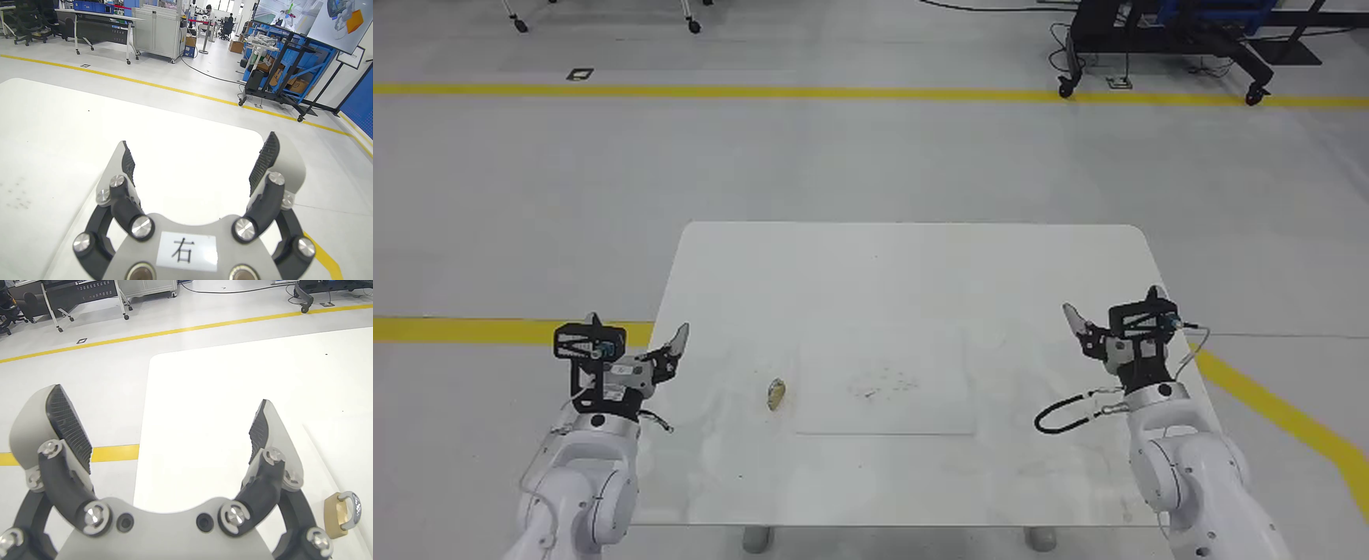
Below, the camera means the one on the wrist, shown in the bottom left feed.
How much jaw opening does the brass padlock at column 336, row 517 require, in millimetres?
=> 40 millimetres
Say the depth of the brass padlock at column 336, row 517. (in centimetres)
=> 19.4 centimetres
